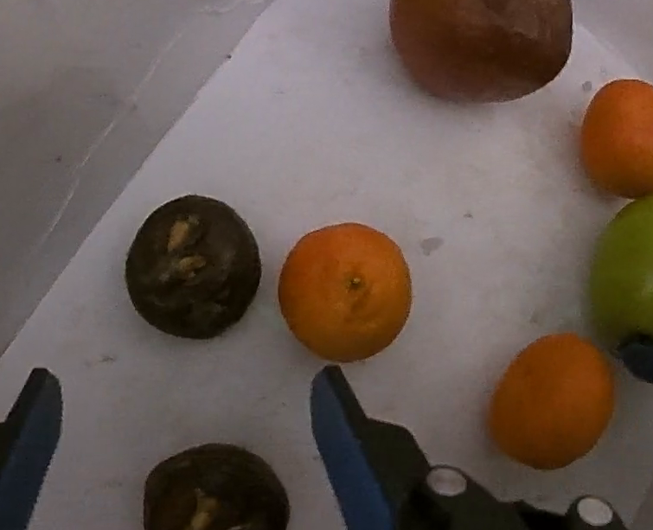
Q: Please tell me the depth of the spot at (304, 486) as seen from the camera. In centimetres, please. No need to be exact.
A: 16 centimetres
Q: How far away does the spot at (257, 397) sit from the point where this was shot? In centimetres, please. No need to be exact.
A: 16 centimetres
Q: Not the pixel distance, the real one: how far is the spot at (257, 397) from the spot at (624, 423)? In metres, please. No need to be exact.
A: 0.14 metres
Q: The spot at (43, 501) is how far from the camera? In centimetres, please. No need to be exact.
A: 14 centimetres
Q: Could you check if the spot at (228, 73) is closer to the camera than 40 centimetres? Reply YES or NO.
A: YES
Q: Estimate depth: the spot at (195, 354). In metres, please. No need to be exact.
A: 0.16 metres
